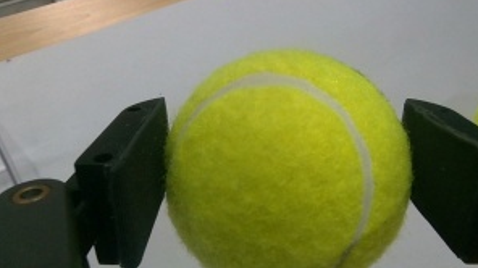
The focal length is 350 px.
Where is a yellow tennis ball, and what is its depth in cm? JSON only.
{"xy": [289, 171], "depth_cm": 7.9}
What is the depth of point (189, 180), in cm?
8.9
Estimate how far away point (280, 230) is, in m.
0.081
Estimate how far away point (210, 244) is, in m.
0.089
